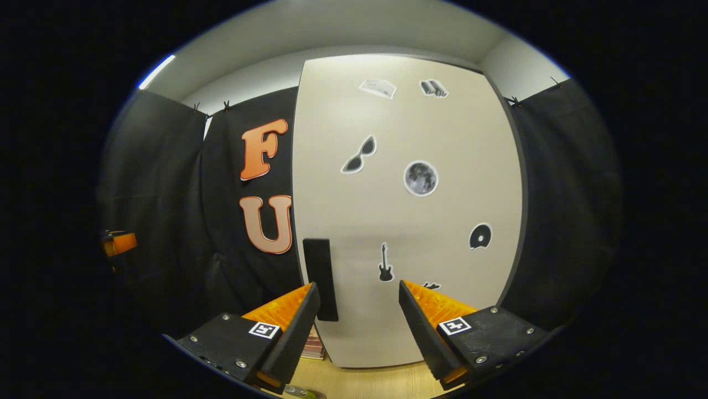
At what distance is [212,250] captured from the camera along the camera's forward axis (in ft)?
2.099

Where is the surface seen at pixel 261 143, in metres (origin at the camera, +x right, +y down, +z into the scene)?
(-0.434, -0.316, 0.704)

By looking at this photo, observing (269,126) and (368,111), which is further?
(269,126)

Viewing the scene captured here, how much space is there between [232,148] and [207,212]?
15.63 inches

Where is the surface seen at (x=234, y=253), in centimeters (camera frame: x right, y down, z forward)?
(-61.8, 28.9, 72.9)

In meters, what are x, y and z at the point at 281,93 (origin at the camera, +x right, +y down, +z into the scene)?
(-0.381, -0.650, 0.700)

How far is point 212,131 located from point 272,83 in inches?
19.21

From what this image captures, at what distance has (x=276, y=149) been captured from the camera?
2.301 feet

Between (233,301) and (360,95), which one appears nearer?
(360,95)

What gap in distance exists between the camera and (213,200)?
27.85 inches

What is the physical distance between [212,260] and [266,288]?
0.334 metres

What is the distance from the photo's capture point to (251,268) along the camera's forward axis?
2.504ft

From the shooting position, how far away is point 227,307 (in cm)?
56.3

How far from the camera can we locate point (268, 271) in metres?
0.761

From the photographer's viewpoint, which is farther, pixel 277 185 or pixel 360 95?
pixel 277 185

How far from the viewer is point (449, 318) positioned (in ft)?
0.223

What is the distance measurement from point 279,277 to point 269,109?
956 millimetres

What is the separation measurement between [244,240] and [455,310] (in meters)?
0.933

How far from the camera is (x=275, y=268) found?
753mm

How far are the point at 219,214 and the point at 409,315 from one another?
96.1 cm

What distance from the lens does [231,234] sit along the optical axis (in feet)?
2.423
